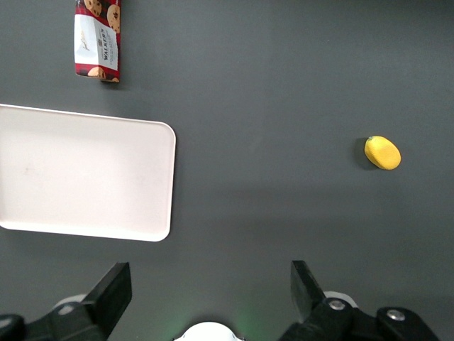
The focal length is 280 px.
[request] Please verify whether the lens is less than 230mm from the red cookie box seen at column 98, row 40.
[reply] No
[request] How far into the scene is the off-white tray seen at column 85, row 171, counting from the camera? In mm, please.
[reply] 598
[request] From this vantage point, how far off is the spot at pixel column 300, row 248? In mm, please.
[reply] 644
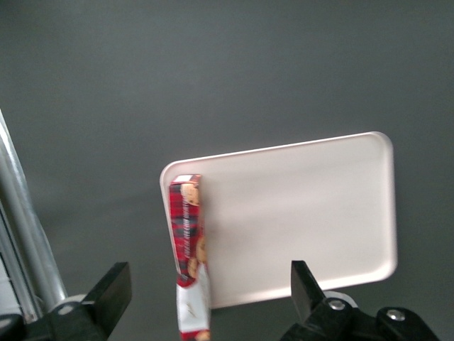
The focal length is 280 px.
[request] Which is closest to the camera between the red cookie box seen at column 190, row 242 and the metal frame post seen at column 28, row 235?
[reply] red cookie box
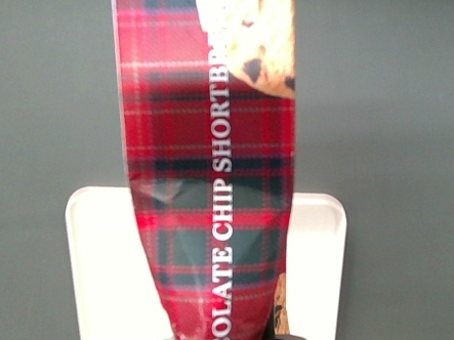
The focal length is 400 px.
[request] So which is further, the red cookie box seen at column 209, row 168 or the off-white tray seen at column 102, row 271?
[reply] off-white tray
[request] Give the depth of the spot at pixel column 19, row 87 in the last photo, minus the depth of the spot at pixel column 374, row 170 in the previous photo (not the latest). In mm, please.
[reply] 79
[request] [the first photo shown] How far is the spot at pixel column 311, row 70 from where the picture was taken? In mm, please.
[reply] 557
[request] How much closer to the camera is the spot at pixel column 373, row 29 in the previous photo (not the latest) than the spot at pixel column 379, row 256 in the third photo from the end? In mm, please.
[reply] 234
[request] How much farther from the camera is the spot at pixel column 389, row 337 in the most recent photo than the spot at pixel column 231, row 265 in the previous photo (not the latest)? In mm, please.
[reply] 81
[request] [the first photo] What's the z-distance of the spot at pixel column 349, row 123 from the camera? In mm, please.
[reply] 579
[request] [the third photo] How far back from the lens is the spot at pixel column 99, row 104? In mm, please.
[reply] 517
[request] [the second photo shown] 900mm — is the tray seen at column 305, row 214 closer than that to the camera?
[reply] Yes
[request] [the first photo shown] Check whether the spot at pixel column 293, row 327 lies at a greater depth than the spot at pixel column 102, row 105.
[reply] No
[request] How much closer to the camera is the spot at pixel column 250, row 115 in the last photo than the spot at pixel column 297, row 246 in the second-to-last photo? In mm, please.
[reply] 377
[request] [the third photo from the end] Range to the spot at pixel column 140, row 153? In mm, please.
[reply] 595
